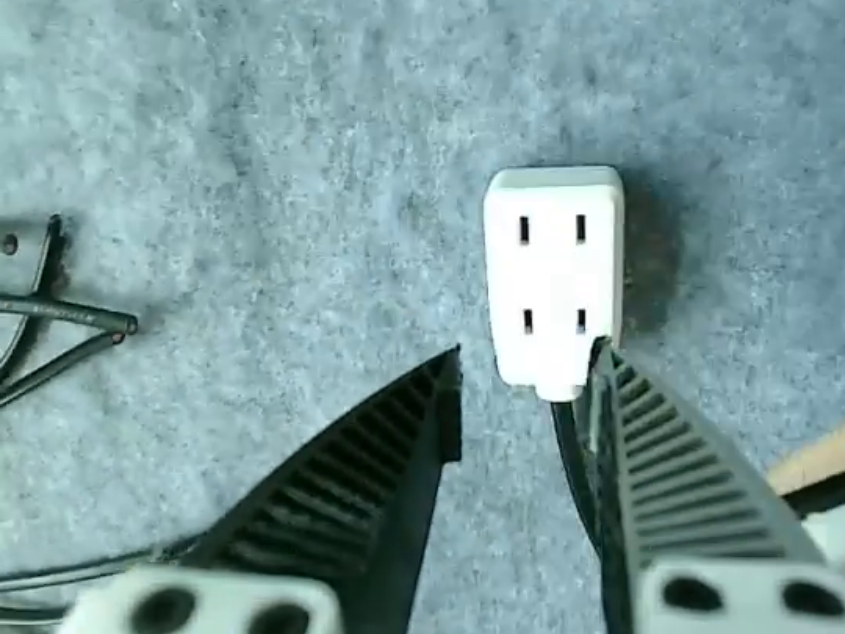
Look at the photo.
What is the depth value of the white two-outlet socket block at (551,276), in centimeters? The white two-outlet socket block at (551,276) is at a depth of 14.9 centimeters.
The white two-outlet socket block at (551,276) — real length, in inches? Along its longest axis, the white two-outlet socket block at (551,276) measures 2.1 inches.
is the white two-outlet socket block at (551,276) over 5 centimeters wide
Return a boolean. False
